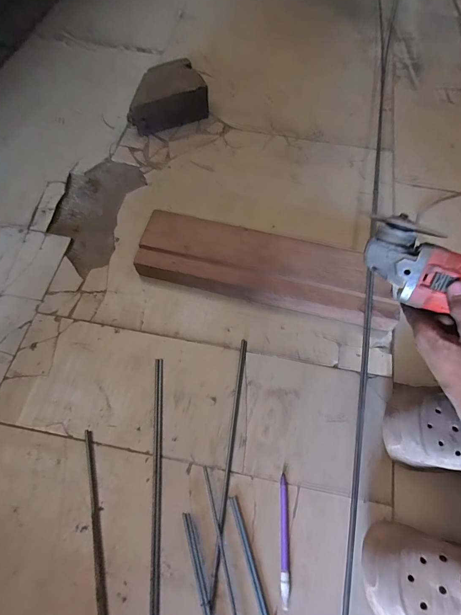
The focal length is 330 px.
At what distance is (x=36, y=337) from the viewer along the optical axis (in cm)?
55.4

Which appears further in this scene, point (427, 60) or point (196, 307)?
point (427, 60)

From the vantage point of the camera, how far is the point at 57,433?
1.598ft

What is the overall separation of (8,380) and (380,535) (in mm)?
568

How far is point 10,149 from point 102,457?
27.78 inches

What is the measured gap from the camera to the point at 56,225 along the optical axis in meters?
0.675

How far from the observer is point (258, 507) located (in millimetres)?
440

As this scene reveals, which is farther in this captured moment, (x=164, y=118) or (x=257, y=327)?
(x=164, y=118)

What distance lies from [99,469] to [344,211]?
628 millimetres

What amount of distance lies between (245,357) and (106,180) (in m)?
0.489

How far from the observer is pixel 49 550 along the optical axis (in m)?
0.427

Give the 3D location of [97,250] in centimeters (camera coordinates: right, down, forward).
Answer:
(-24.8, -10.6, 63.7)

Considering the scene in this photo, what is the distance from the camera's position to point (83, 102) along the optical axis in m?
0.840

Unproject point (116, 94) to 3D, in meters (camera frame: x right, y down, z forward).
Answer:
(-0.279, -0.526, 0.856)

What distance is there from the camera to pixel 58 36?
953 mm

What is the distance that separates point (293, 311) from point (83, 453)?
1.279ft

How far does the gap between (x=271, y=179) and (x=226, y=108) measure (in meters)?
0.253

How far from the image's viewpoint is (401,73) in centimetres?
89.3

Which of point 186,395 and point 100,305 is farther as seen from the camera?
point 100,305

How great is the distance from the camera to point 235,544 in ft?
1.371

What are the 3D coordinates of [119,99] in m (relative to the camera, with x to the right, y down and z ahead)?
(-0.266, -0.500, 0.833)

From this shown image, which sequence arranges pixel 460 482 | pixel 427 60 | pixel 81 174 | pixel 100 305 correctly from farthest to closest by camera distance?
pixel 427 60
pixel 81 174
pixel 100 305
pixel 460 482

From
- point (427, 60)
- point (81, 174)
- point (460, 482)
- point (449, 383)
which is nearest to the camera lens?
point (449, 383)
